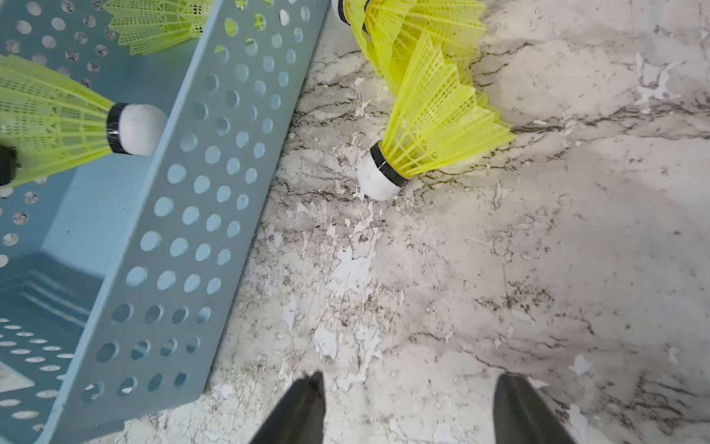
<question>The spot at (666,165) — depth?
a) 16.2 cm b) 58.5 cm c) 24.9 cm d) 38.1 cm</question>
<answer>a) 16.2 cm</answer>
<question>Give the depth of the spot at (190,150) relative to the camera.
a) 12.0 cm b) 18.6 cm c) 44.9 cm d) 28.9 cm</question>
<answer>b) 18.6 cm</answer>
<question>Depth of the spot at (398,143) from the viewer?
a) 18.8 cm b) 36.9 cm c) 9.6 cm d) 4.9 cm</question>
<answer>a) 18.8 cm</answer>
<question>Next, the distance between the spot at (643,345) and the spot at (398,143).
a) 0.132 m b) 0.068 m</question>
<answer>a) 0.132 m</answer>
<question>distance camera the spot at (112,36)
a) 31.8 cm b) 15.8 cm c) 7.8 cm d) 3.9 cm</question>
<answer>a) 31.8 cm</answer>
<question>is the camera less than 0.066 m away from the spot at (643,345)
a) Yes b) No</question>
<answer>b) No</answer>
